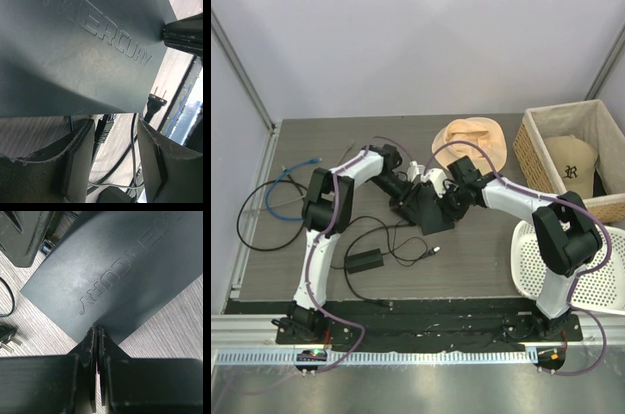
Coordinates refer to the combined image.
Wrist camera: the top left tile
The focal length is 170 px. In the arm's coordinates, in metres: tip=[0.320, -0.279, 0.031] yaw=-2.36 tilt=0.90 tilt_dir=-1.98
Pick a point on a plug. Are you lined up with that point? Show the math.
Plug: pixel (104, 126)
Where the gripper would land, going straight down: (110, 120)
Gap right in the picture: about -0.008 m
Gap up in the picture: about -0.002 m
Picture right, in the arm's axes = (cos(yaw), sin(yaw)) = (cos(-2.36), sin(-2.36)) = (-0.710, -0.704)
Picture up, in the arm's axes = (-sin(yaw), cos(yaw)) = (0.704, -0.710)
Move = gap right * picture right + gap up * picture up = -0.008 * (-0.710, -0.704) + (-0.002) * (0.704, -0.710) = (0.004, 0.007) m
Goal = tip + move = (0.320, -0.279) + (0.004, 0.007) = (0.324, -0.272) m
Length of the move = sqrt(0.004^2 + 0.007^2) = 0.008 m
Lined up (within 0.02 m)? 0.008 < 0.02, so yes
